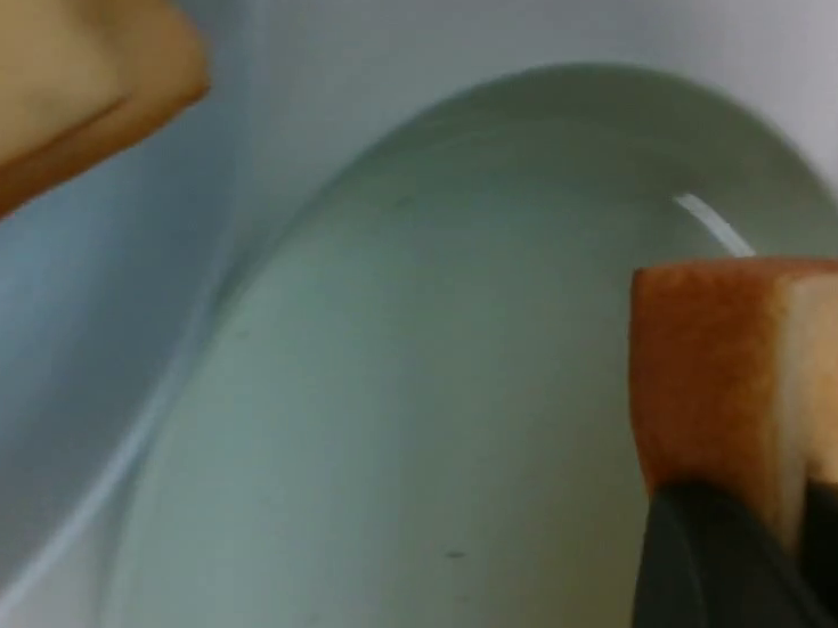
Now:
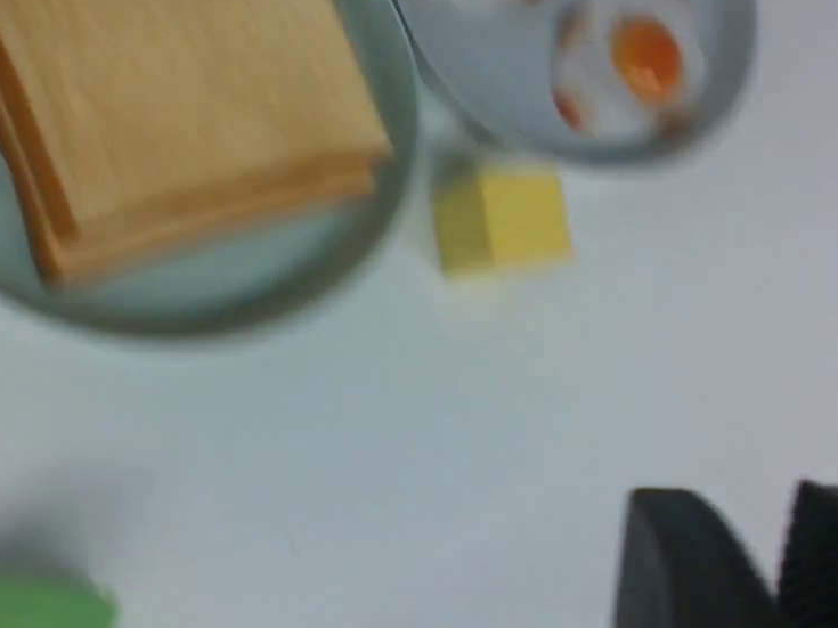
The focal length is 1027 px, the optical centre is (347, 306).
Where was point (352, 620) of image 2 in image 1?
out of view
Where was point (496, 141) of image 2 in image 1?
out of view
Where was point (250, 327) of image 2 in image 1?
out of view
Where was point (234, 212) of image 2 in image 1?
out of view
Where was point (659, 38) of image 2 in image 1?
out of view
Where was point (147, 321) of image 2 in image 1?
out of view
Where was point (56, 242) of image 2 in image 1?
out of view
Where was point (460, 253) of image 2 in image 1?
out of view
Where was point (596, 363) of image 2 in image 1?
out of view
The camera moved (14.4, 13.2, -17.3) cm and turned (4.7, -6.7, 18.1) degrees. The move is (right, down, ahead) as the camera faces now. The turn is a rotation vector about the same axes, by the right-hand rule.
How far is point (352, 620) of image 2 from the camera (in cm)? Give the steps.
Same point in image 1: out of view, so can't triangulate
Depth: about 35.1 cm
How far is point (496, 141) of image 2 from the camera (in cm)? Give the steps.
Same point in image 1: out of view, so can't triangulate
Depth: about 40.8 cm
